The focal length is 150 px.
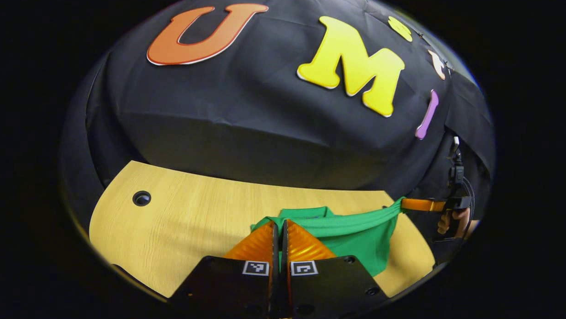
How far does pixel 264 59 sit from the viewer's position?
24.4 cm

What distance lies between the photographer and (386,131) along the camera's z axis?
392 millimetres

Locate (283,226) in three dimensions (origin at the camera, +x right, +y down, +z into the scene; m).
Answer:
(0.000, 0.070, 0.122)

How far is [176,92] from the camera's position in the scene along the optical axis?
23.3cm

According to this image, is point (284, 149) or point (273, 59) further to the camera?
point (284, 149)

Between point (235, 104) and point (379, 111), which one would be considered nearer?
point (235, 104)

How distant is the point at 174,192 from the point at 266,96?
0.331m

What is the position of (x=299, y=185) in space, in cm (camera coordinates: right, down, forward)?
(5.2, 9.1, 45.4)

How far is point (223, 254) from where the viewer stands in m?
0.193

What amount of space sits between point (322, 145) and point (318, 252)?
0.325m

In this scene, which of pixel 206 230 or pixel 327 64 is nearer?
pixel 206 230

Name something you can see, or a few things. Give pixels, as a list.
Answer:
- shirt (354, 232)

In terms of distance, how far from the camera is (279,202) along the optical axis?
372mm

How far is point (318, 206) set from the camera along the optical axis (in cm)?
40.1

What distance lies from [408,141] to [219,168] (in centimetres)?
71.6

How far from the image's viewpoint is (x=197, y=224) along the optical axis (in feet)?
0.759

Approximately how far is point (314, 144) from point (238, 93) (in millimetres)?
229

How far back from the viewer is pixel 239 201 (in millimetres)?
334
